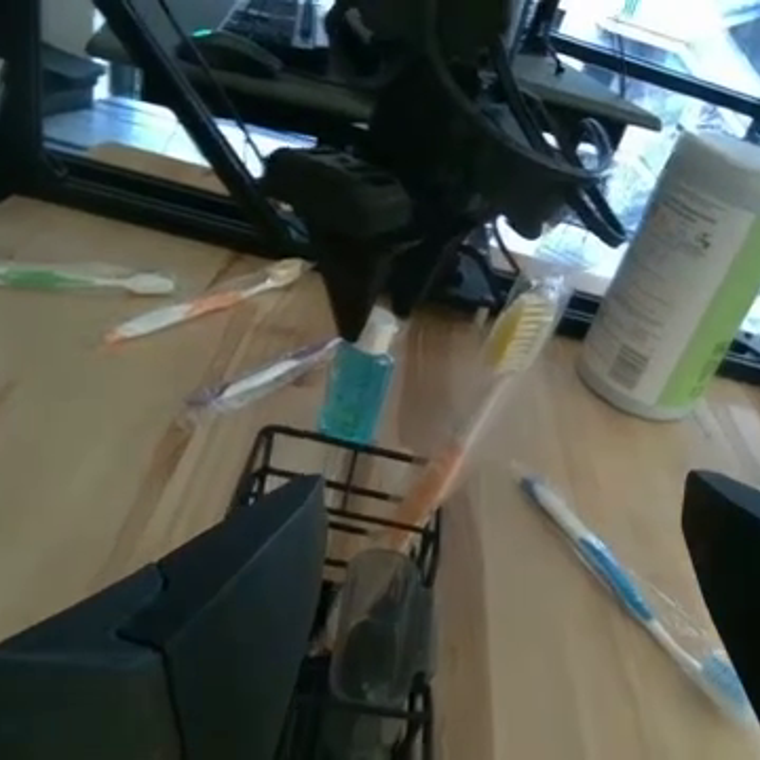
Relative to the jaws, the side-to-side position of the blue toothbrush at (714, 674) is one hundred twenty-one millimetres right.
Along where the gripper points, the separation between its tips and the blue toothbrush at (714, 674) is one hundred seventy-two millimetres.
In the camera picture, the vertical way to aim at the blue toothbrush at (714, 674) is down.
